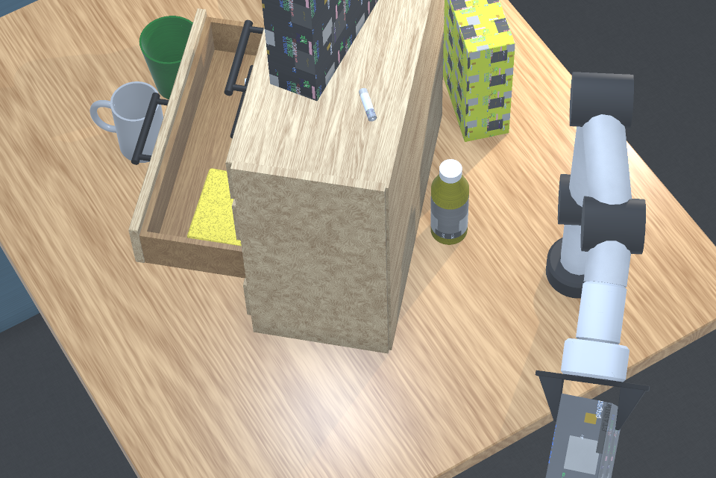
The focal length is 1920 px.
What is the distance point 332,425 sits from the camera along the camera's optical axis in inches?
98.09

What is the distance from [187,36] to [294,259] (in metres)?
0.51

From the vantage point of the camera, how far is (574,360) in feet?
7.27

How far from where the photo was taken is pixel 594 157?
224.1 cm

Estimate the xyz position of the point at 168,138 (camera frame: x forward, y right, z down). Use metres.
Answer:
(2.535, -0.251, -0.132)

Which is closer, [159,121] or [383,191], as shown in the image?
[383,191]

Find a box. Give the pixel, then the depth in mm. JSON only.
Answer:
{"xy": [478, 66], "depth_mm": 2591}

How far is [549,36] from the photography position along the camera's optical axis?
4.02 m

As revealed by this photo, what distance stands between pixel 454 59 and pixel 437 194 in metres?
0.23

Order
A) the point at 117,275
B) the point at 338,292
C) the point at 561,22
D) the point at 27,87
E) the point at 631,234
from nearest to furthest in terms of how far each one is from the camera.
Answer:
the point at 631,234, the point at 338,292, the point at 117,275, the point at 27,87, the point at 561,22

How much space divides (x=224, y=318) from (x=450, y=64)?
488 millimetres

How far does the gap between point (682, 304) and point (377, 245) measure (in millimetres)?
488

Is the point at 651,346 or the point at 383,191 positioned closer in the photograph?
the point at 383,191

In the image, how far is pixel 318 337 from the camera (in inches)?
100.28

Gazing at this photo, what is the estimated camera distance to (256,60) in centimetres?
235.6

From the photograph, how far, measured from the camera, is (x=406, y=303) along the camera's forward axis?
258.9 cm

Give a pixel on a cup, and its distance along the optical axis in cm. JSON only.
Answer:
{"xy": [165, 49], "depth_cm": 278.0}

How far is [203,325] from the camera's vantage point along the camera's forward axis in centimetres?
257.8

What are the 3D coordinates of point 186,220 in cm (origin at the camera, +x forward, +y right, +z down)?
(254.2, -22.7, -2.4)
